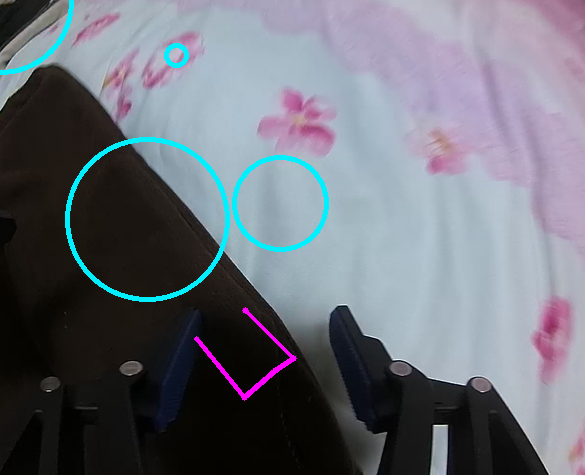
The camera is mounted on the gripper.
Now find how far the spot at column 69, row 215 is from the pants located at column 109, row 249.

0.050 m.

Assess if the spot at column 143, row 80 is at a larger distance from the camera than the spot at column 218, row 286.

Yep.

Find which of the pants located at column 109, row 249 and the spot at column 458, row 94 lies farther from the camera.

The spot at column 458, row 94.

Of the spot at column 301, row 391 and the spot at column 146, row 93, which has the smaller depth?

The spot at column 301, row 391.

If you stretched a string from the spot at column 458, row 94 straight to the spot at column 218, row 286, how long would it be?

0.246 m.

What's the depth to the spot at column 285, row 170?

0.167 m.

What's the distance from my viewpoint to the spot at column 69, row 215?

0.159 m.

